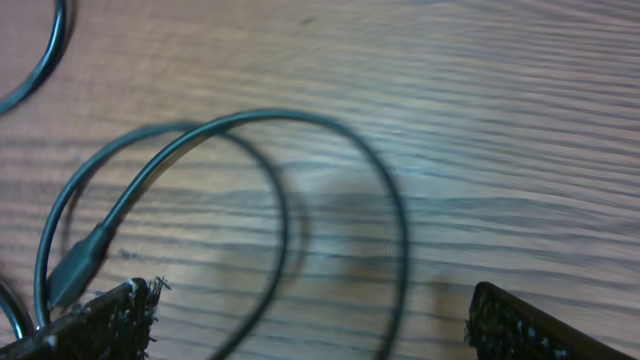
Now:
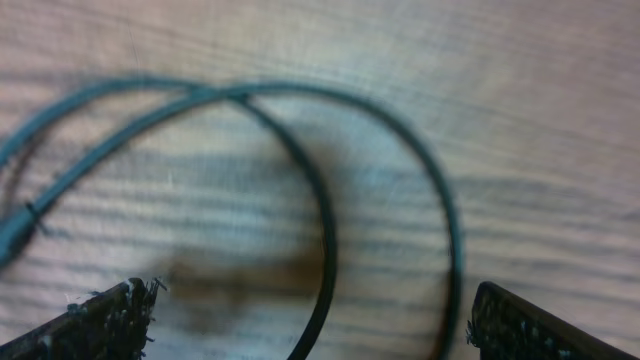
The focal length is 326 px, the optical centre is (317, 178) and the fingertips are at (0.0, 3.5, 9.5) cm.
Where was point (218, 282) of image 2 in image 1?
[250, 291]
